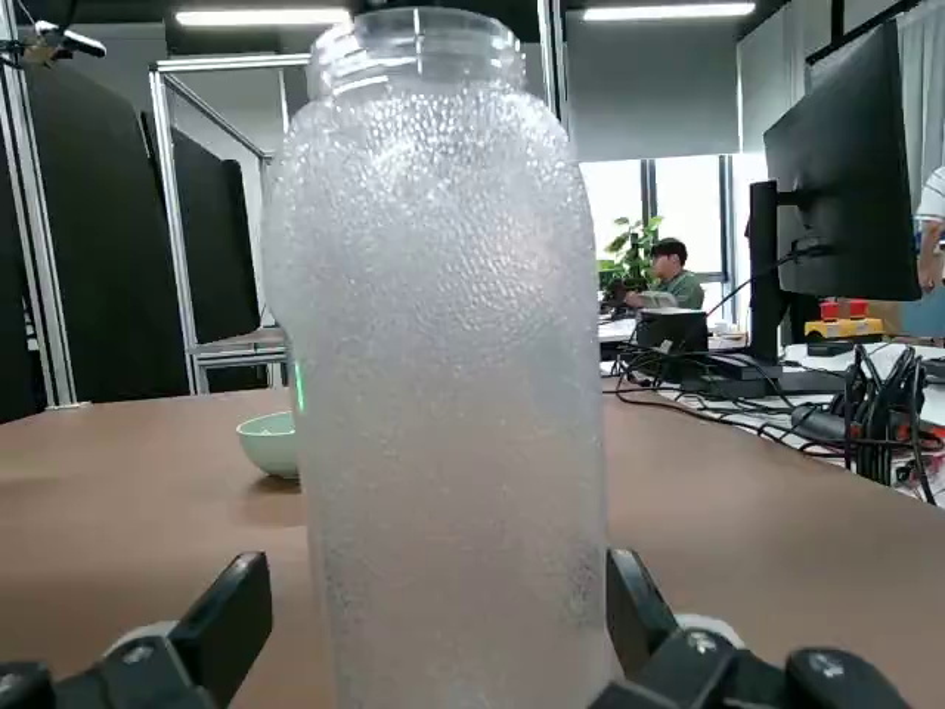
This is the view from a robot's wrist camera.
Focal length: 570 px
What horizontal-and-vertical displacement aligns the gripper with the bottle at <431, 266> (metres)?
0.000 m to the left / 0.077 m up
